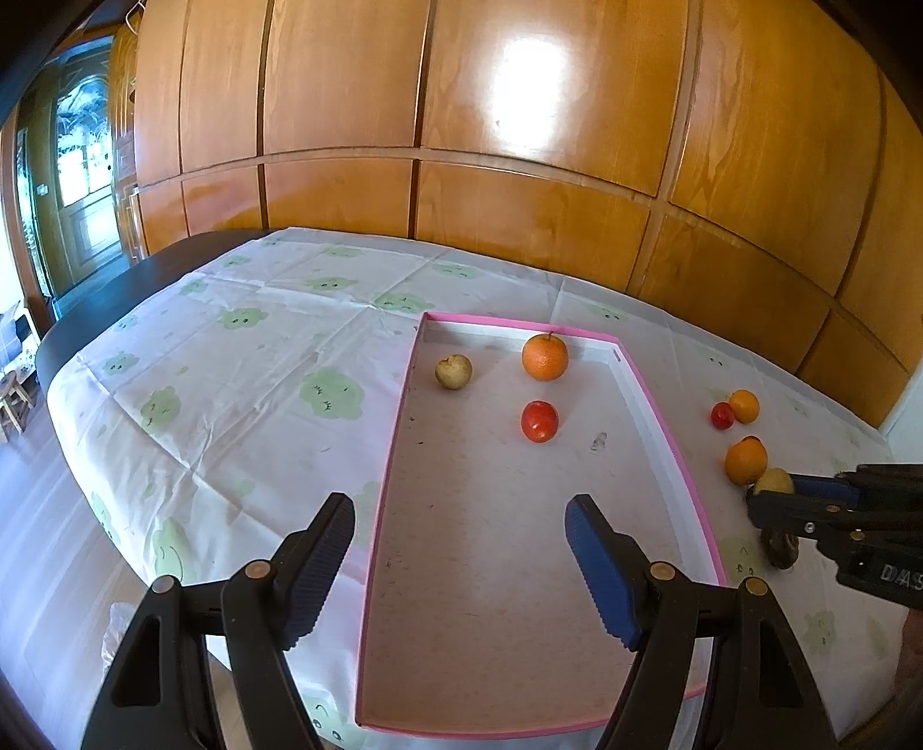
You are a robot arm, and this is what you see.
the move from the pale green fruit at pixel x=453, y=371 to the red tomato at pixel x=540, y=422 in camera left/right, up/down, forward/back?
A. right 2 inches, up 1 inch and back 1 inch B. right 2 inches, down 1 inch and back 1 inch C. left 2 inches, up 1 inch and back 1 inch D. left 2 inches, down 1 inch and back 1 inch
B.
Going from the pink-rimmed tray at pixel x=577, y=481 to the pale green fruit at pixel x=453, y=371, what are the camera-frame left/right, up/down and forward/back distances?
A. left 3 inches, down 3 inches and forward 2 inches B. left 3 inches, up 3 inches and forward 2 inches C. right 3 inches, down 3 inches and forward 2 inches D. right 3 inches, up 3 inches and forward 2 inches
B.
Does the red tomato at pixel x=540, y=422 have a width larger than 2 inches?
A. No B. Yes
A.
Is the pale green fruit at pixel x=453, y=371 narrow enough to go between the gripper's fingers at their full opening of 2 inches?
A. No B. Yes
B.
